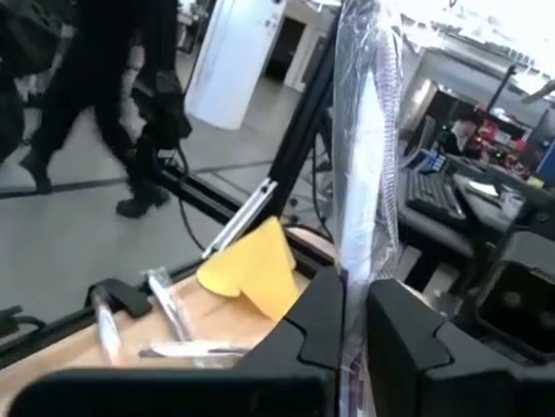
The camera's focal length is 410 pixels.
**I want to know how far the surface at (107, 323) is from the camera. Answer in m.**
0.379 meters.

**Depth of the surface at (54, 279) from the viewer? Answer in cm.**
170.2 centimeters.

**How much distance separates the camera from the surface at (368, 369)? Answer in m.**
0.089 meters.

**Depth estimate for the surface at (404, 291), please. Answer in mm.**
88 millimeters.

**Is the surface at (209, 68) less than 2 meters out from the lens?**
No.

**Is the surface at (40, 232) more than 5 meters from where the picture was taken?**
No.

